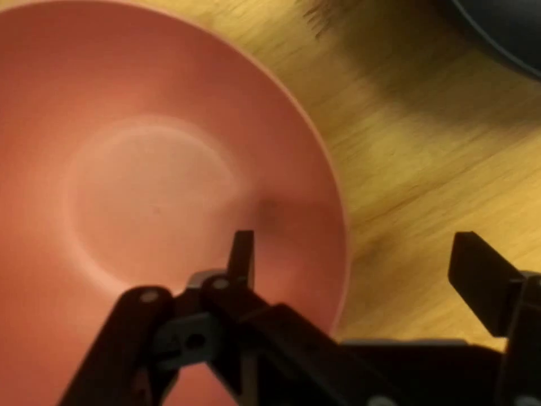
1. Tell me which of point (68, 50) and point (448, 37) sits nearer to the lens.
Point (68, 50), it seems.
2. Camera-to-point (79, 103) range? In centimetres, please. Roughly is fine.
Close to 18 centimeters.
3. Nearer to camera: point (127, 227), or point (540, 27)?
Point (540, 27) is the nearer one.
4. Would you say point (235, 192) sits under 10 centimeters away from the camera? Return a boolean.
False
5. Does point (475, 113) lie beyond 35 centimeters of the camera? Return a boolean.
False
